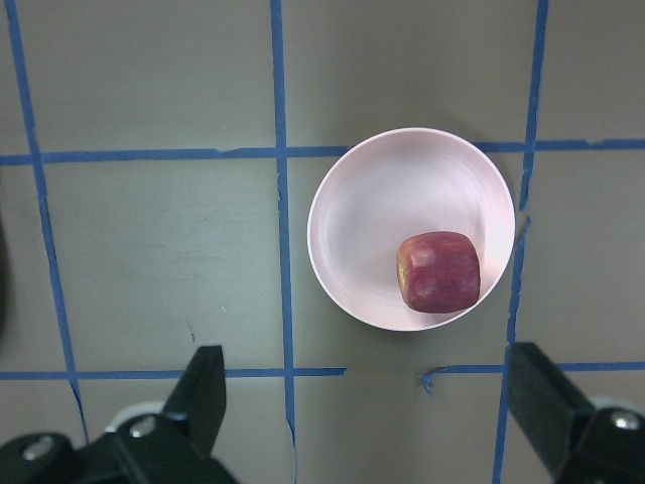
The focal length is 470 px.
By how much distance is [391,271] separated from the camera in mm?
479

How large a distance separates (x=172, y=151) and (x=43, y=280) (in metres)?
0.196

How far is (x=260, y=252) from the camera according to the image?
0.480 m

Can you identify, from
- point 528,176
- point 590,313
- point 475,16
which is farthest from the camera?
point 590,313

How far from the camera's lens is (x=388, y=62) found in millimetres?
432

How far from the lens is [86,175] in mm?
459

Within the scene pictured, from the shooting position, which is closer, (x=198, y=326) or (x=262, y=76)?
(x=262, y=76)

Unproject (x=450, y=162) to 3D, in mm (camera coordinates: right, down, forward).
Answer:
(114, -73, 446)

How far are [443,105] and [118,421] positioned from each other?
48.9cm

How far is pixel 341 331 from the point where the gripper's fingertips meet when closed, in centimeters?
35.0

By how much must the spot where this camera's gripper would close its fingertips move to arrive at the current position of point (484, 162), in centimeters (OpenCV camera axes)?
(12.8, -10.9, 27.0)

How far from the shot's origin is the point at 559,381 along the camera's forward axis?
117 mm

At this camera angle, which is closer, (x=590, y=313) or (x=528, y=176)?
(x=528, y=176)

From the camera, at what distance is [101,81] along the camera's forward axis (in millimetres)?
436

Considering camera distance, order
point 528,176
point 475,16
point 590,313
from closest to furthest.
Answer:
point 475,16, point 528,176, point 590,313

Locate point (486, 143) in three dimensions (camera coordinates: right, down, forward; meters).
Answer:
(0.149, -0.093, 0.451)

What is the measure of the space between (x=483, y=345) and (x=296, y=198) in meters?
0.255

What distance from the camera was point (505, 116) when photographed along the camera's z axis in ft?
1.458

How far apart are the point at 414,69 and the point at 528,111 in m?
0.115

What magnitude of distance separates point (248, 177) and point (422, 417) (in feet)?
1.075

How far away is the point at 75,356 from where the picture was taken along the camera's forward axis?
0.511 meters

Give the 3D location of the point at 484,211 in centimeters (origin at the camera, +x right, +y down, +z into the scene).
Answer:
(14.9, -2.8, 45.9)

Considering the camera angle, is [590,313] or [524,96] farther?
[590,313]

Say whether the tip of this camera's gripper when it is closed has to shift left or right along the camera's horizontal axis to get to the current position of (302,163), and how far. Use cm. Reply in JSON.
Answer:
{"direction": "left", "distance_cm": 3.8}

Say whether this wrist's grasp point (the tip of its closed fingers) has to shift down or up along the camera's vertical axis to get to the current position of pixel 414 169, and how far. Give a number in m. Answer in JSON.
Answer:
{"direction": "up", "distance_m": 0.106}

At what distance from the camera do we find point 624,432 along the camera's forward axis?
9.5 centimetres

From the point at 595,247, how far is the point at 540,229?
61 mm
